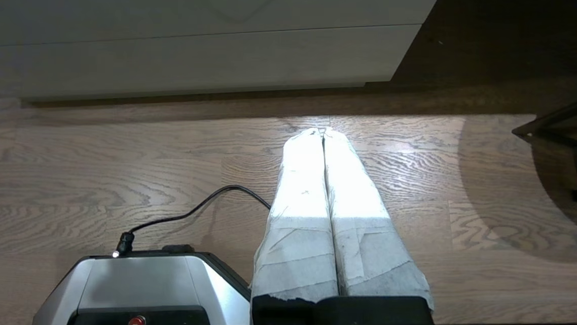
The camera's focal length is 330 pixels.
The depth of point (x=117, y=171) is 0.925 m.
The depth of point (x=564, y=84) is 0.885 m.
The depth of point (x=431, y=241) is 0.835 m.
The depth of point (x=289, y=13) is 0.539 m.
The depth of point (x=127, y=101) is 0.957 m.
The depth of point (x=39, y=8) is 0.513 m.
